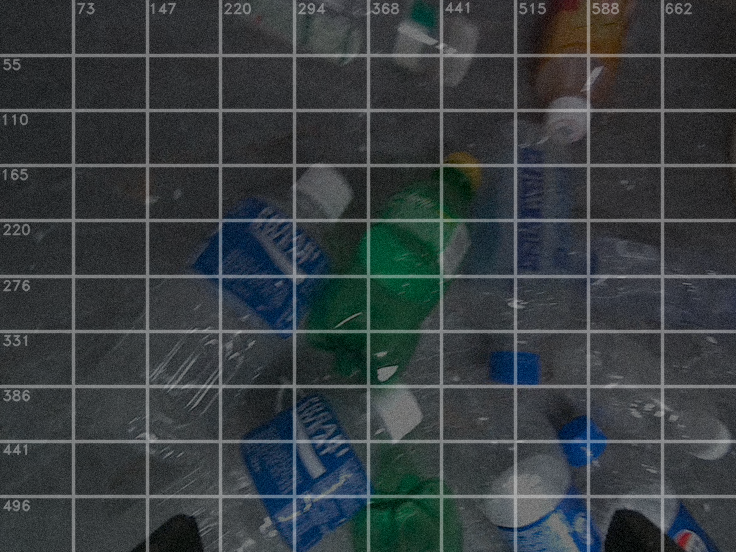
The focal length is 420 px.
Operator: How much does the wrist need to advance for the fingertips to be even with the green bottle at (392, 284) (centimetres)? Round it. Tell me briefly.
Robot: 14 centimetres in the pointing direction.
